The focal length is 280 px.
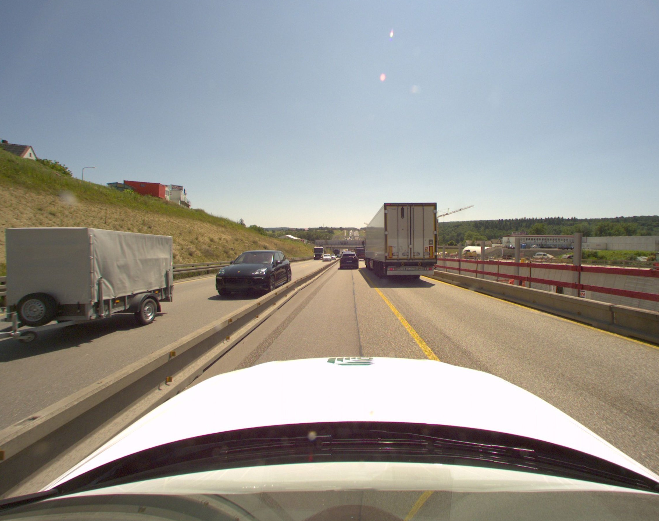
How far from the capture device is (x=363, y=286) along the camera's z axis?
41.5ft

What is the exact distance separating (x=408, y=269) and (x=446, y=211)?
3.23 metres

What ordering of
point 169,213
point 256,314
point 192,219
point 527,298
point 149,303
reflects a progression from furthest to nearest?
1. point 192,219
2. point 169,213
3. point 527,298
4. point 149,303
5. point 256,314

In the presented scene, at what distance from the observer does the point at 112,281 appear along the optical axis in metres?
5.99

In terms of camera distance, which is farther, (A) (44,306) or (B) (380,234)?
(B) (380,234)

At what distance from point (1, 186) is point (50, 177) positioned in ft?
18.2

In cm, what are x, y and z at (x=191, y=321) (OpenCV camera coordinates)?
(-304, 135, 657)

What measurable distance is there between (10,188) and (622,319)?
97.1 feet

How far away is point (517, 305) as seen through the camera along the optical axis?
305 inches

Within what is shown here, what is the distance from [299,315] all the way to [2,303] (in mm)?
4885

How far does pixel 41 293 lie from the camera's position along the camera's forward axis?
14.4 ft

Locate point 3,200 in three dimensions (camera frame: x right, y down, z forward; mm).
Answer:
(-18665, -3452, 17364)

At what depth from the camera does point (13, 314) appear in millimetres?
3936

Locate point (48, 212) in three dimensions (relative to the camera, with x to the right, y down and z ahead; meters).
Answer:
(-17.94, -3.11, 19.25)

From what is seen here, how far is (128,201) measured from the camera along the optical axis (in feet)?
101

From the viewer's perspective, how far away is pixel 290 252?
76191 mm

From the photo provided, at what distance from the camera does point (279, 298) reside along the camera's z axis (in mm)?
8291

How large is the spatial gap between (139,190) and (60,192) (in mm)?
36052

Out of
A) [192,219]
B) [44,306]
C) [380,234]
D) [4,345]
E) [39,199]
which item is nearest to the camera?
[4,345]

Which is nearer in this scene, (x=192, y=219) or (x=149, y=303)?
(x=149, y=303)

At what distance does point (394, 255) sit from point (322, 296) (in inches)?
202

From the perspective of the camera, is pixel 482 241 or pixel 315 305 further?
pixel 482 241

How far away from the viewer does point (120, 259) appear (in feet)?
19.6
